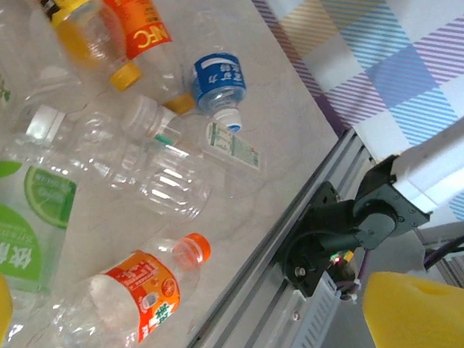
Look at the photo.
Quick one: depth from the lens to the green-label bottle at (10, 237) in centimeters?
The depth is 21.3 cm.
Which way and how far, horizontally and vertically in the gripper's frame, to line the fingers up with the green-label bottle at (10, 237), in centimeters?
It's 10.6 cm left and 6.4 cm down in the gripper's frame.
